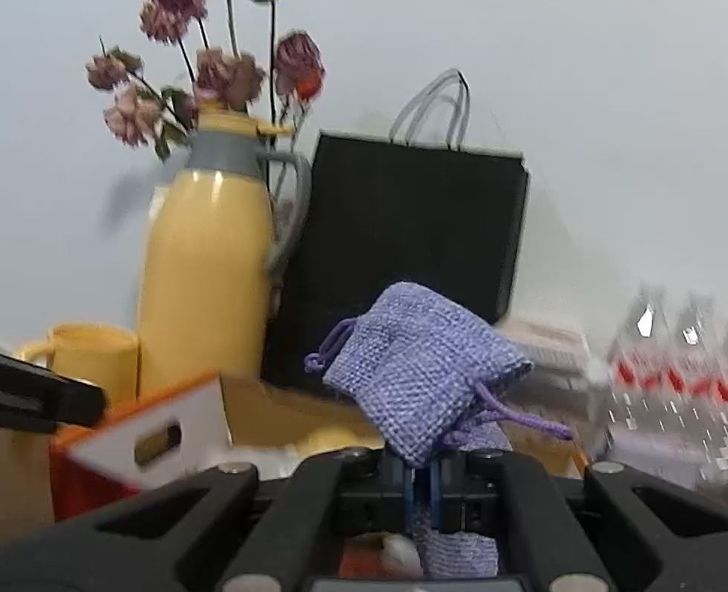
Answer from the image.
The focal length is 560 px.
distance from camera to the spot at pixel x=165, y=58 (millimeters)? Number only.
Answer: 833
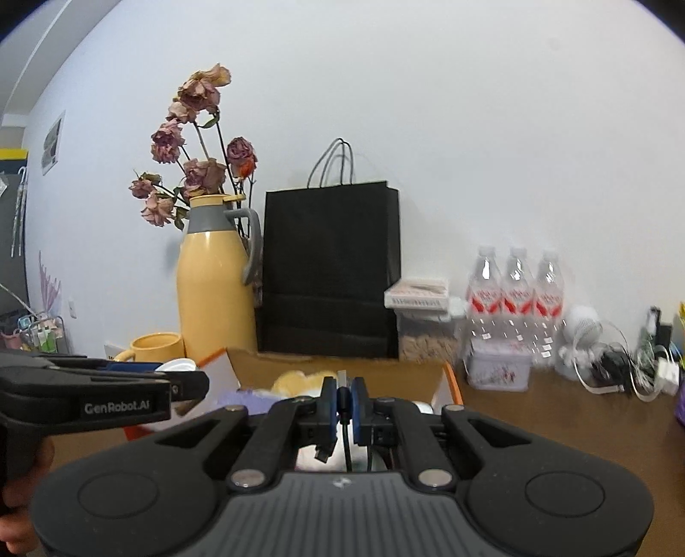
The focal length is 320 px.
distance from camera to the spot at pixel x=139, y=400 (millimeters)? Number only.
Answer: 106
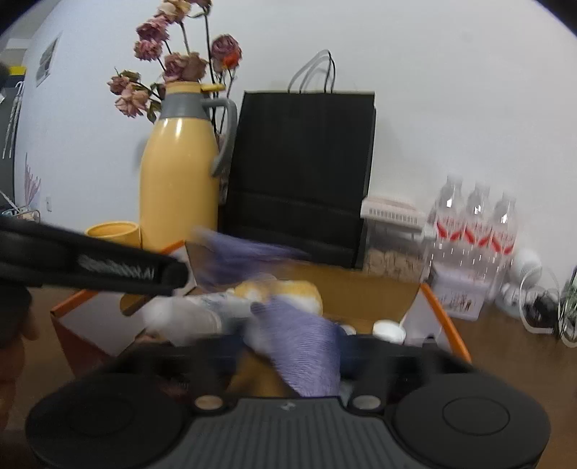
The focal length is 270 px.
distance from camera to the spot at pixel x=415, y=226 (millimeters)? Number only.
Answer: 347
